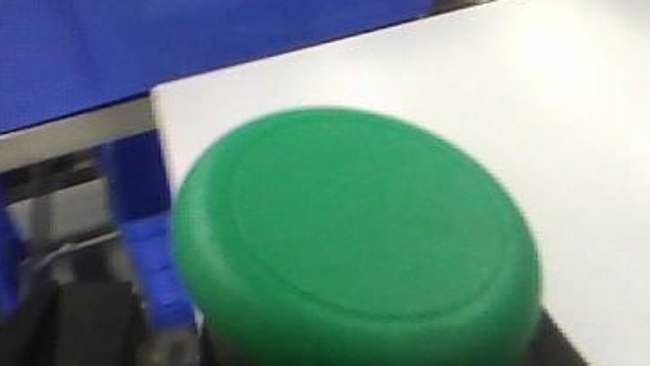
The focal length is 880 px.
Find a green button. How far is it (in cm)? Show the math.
Position in the image: (350, 250)
Opposite edges: (182, 185), (534, 326)
Span in the image = √((534 - 182)² + (326 - 185)²) = 379 px
Real span ≈ 3.7 cm
Depth = focal length · real span / span in the image = 880 · 3.7 / 379 = 8.6 cm
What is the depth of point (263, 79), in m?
0.68
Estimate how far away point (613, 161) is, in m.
0.54
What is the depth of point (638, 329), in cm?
43.2
